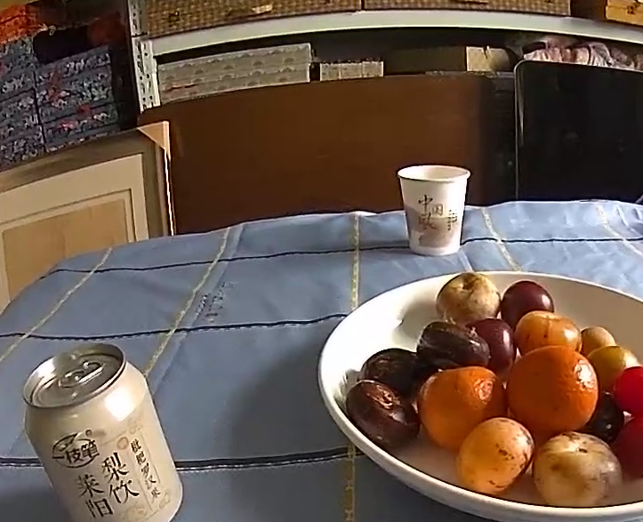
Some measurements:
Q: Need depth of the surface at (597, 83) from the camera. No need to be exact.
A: Depth: 119 centimeters.
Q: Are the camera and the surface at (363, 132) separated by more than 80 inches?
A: No.
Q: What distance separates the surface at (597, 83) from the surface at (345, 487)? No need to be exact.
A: Roughly 127 centimeters in a straight line.
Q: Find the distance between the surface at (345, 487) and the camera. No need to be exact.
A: Around 26 centimeters.
